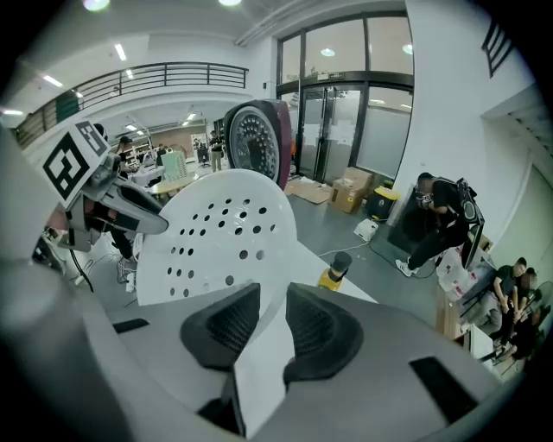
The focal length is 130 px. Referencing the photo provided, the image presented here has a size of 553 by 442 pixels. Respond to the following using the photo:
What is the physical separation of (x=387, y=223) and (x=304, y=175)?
2409mm

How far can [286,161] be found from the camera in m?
0.254

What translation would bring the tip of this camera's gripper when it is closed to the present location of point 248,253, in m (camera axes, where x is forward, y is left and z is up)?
(0.033, 0.021, 0.015)

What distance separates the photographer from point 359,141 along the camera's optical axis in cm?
215.1

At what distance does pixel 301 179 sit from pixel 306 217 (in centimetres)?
178.2

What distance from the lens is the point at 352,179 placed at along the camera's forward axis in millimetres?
2090

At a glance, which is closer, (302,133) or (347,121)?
(347,121)

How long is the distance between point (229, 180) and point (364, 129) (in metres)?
3.150

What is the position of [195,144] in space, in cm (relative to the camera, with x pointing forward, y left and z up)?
(555.1, 400.5, 378.4)

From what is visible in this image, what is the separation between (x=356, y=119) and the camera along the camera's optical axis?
78.78 inches

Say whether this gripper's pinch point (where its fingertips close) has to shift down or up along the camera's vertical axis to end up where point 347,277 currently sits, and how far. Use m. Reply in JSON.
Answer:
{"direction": "down", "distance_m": 0.556}

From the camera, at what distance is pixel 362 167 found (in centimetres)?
236.8

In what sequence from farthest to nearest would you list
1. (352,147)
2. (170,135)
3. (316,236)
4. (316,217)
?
(170,135), (352,147), (316,217), (316,236)

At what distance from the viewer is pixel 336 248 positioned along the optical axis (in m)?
1.508

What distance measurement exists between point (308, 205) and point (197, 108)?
193.37 inches

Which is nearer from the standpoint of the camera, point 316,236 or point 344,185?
point 316,236

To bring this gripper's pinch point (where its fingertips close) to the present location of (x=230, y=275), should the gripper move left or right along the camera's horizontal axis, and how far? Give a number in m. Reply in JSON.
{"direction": "left", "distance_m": 0.042}

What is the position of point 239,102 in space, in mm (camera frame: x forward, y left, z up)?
(3249, 1090, 3690)

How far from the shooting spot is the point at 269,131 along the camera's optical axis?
0.244m

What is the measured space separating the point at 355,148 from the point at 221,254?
315.0cm

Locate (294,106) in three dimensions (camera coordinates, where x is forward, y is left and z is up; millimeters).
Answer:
(2859, -538, 3022)

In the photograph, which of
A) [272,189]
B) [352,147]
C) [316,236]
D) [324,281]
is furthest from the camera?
[352,147]

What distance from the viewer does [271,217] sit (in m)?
0.140

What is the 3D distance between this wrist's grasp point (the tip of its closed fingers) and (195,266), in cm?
9.8

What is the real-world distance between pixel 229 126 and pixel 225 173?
0.279 meters

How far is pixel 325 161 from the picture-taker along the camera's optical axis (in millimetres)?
2918

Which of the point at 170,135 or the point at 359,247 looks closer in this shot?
the point at 359,247
